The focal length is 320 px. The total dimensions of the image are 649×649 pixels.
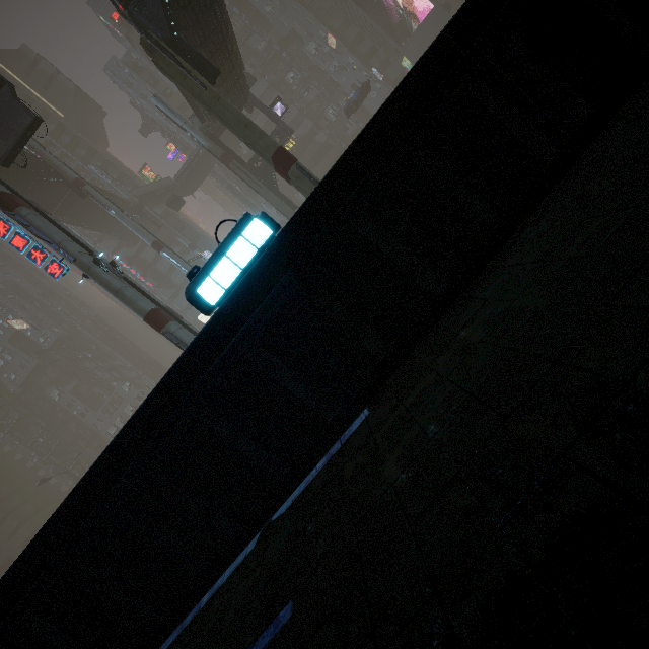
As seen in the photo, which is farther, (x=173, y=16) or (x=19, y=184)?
(x=19, y=184)

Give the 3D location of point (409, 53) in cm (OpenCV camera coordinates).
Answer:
(1369, -4386, 5247)

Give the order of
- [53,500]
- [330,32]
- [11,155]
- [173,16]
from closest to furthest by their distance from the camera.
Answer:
1. [173,16]
2. [11,155]
3. [330,32]
4. [53,500]

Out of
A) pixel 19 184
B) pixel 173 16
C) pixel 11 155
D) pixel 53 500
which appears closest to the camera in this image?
pixel 173 16

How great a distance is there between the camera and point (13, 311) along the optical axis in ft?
180

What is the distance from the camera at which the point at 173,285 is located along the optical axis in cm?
5553

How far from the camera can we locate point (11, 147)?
16859mm

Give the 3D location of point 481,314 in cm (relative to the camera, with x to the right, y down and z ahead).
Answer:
(141, -9, 293)

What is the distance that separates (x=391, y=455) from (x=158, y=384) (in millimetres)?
2731

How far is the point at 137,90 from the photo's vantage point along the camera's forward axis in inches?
2036

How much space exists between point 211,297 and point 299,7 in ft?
233

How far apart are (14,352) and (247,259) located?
2910 inches

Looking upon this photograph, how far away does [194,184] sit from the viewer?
50469 mm

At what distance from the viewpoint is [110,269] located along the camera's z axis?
17391 millimetres

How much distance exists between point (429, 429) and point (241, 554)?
2.93 m

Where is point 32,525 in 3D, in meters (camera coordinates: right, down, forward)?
(-56.55, 39.04, 62.94)

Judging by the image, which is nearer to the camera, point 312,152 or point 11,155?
point 11,155

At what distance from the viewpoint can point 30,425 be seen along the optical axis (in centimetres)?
5850

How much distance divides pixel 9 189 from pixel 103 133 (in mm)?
62411

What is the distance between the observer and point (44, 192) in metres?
33.5

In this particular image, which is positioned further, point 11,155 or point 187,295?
point 11,155

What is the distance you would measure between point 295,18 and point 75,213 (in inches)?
1825

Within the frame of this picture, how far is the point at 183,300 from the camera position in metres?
55.8
